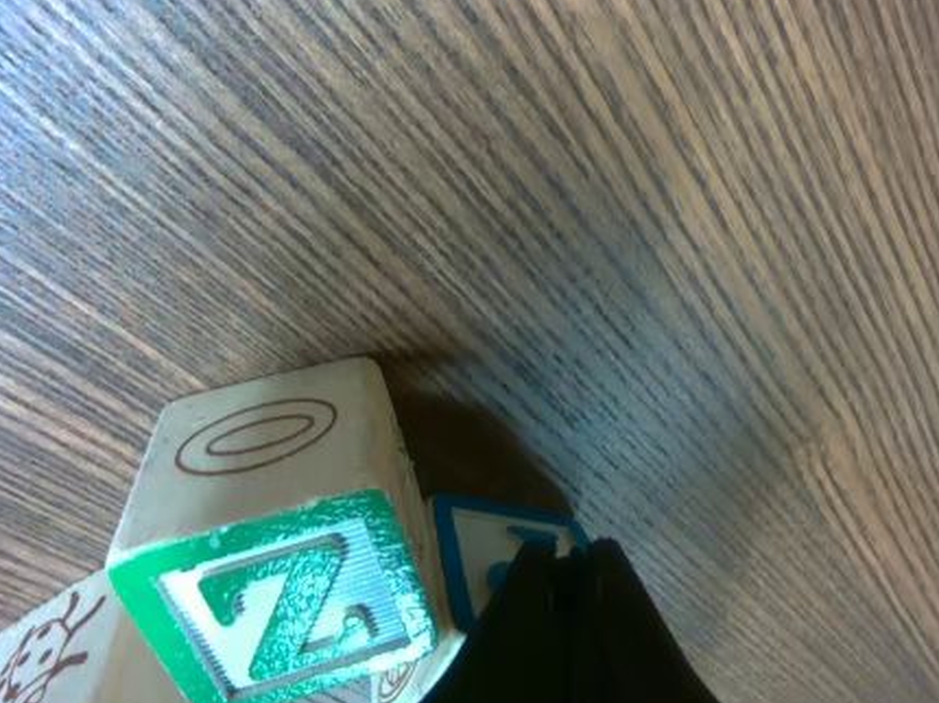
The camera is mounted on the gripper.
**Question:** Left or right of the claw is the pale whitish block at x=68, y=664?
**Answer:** Left.

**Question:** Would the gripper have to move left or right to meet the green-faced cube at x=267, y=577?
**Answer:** Left.

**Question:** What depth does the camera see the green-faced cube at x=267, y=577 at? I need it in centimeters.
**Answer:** 7.8cm.

